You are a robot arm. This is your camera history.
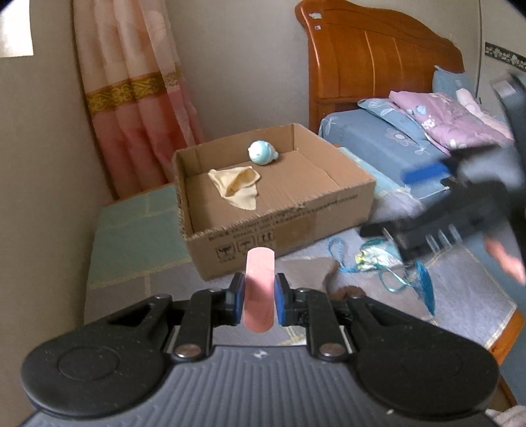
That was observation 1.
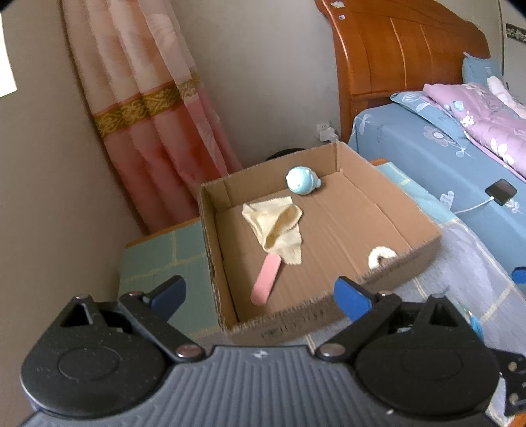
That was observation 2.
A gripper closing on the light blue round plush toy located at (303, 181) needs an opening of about 1.9 inches.
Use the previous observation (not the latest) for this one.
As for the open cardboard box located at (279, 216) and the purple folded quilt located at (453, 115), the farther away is the purple folded quilt.
